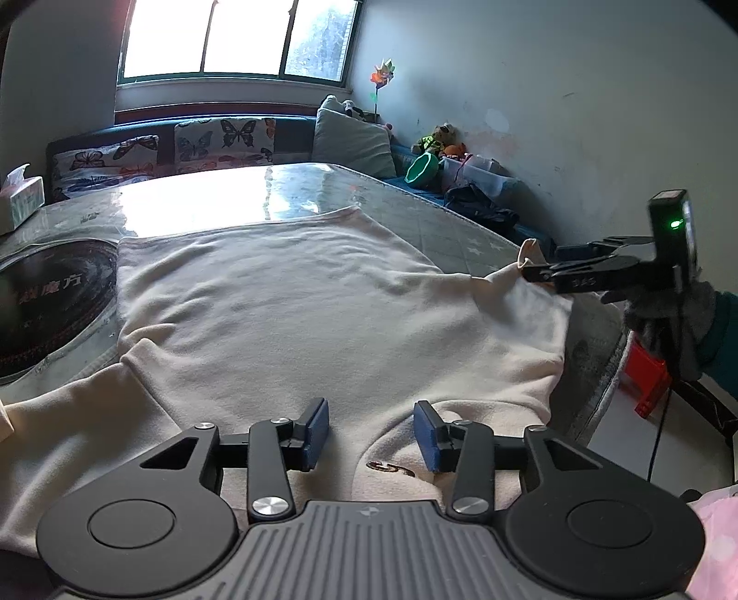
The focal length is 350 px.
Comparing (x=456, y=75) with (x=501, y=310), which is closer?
(x=501, y=310)

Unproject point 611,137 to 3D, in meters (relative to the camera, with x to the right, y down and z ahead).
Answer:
(1.320, -1.026, 1.345)

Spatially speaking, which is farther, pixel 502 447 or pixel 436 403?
pixel 436 403

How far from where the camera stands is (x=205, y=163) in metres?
1.539

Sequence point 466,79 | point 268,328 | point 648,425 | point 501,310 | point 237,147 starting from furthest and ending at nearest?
point 466,79 → point 237,147 → point 648,425 → point 501,310 → point 268,328

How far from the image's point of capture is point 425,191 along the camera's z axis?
2.004 meters

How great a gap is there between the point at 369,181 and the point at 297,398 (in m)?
0.568

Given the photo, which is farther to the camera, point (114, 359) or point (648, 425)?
point (648, 425)

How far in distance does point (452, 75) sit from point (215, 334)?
8.335 feet

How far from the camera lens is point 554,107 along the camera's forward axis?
1524mm

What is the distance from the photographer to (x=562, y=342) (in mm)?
255

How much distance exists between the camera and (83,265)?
247 mm

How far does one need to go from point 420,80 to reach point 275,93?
1.160m

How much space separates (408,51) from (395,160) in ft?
3.268

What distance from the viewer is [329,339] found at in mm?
218

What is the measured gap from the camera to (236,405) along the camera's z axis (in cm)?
16.1

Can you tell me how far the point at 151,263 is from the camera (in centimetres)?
25.2

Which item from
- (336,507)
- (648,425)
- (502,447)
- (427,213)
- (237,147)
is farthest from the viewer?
(237,147)

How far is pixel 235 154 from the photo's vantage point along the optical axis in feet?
5.347

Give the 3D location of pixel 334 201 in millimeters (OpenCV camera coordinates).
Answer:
(-55, -180, 485)

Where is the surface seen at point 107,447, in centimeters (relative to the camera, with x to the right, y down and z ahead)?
(-12.9, 6.0, 12.3)

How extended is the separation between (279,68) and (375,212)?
9.071 ft

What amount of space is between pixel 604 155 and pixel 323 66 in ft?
8.028
